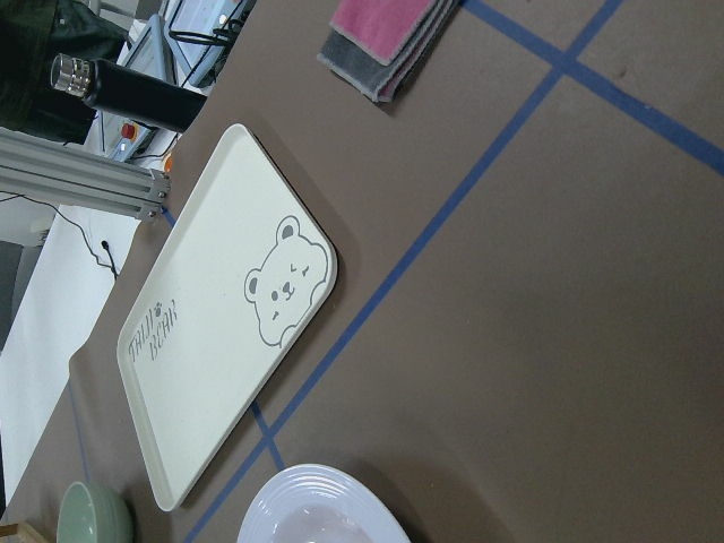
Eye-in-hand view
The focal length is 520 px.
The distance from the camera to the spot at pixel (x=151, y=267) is 27.7 inches.
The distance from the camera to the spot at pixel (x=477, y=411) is 13.3 inches.
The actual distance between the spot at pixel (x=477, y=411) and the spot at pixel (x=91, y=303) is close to 41.5 inches.
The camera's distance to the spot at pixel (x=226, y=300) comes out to 22.2 inches.
